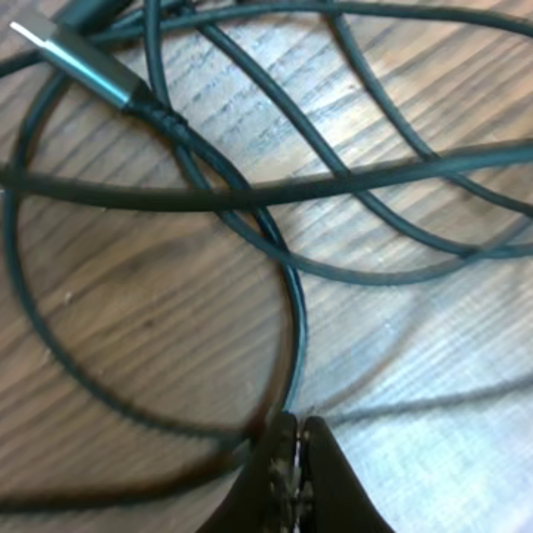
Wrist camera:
How far would my fingertips travel in a straight line to get to the silvery plug @ (74, 46)?
a) 0.058 m
b) 0.117 m

b

